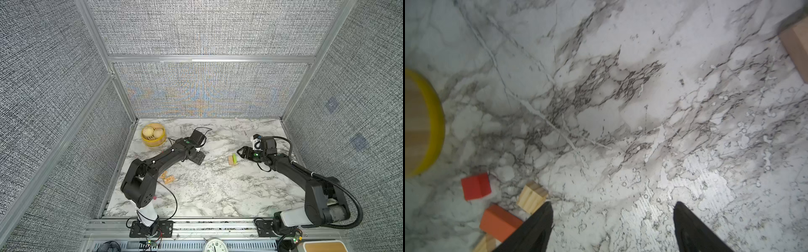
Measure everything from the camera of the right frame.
Looking at the wrist camera feed, what's the up/down separation between the orange bar at [499, 222] and the gripper's pointing line (inches)?
Answer:
Just 4.3 inches down.
In the direction the gripper is pointing, how far off is the orange bar at [499, 222] (inches)?
Answer:
Around 2.4 inches forward.
Camera view: the orange bar at [499, 222] left or right of the gripper?
Answer:
I'd say left.
How far apart are the jaw tips and the tan cube at [532, 197] (inches)?
Answer:
Close to 5.8 inches.
Are the gripper fingertips closer than 20 inches to the red cube at [475, 189]?
Answer:
yes
